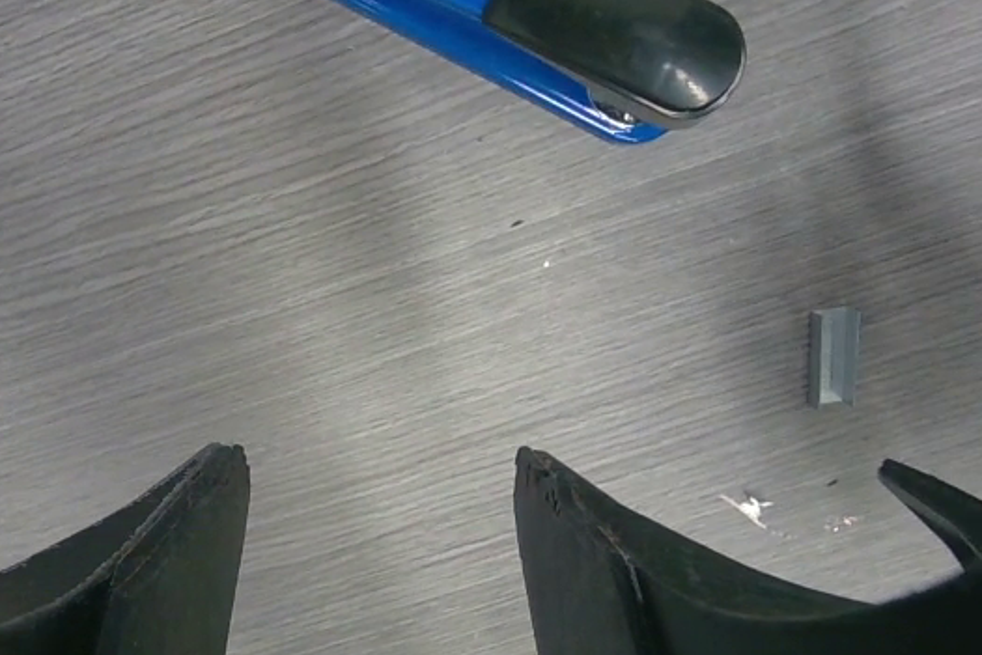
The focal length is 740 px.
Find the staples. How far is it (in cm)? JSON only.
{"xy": [835, 357], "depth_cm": 25.5}
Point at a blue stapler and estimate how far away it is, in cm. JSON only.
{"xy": [486, 2], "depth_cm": 17.8}
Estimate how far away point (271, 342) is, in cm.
25.8
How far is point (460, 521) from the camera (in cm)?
28.0
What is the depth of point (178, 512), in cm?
10.6
